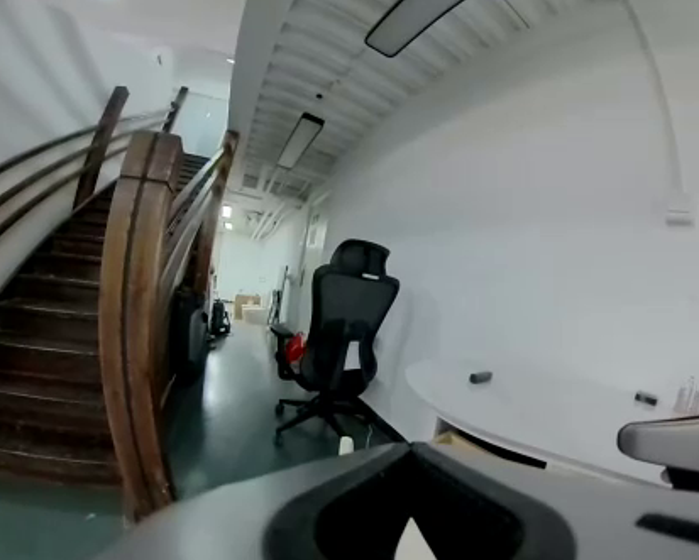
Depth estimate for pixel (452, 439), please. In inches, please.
18.0 in

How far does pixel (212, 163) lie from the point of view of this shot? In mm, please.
1888 mm

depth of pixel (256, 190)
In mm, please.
4247 mm

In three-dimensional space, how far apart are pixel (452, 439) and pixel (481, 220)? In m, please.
0.974 m

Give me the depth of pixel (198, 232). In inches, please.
97.4 in

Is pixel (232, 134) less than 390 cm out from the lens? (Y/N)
Y

